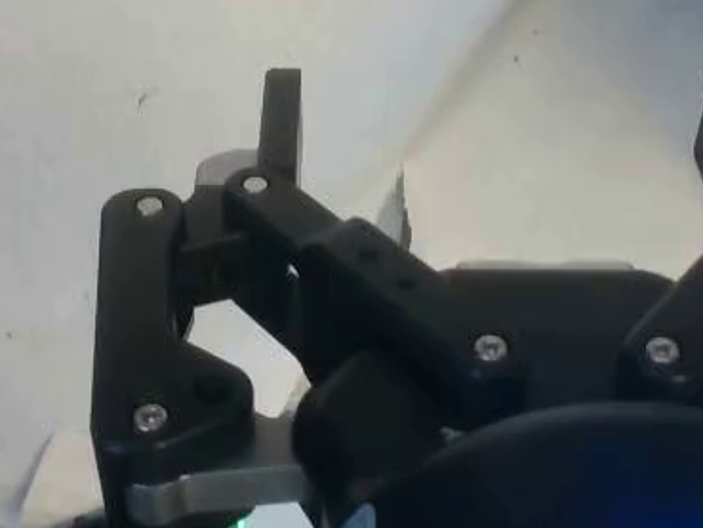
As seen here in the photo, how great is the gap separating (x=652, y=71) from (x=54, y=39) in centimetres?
32.3

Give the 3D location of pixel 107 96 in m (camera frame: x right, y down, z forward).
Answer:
(-0.132, -0.091, 0.628)

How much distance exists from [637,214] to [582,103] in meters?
0.099

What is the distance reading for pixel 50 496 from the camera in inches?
33.92

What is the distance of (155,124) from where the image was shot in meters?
0.645

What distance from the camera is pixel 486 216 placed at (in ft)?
2.341

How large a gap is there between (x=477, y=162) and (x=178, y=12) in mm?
198

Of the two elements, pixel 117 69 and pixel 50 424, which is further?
pixel 50 424

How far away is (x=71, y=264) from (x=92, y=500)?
0.775 feet

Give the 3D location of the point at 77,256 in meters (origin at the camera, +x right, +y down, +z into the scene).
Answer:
(-0.168, -0.005, 0.709)

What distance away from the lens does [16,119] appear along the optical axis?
2.081 feet

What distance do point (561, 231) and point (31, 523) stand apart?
0.462m

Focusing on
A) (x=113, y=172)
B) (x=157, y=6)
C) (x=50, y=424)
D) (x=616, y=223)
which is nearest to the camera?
(x=157, y=6)

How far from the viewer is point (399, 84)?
0.624m

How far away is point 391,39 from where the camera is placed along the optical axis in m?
0.608

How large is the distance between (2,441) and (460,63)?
17.35 inches

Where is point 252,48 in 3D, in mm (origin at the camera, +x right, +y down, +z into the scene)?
(-53, -114, 614)

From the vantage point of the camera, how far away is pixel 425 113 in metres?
0.630

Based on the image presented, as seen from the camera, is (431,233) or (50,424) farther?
(50,424)

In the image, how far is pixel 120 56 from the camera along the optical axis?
0.612 metres

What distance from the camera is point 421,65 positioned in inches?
24.12

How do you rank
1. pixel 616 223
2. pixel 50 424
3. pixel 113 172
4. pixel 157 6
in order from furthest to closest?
pixel 50 424 → pixel 616 223 → pixel 113 172 → pixel 157 6

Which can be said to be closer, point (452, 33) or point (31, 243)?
point (452, 33)
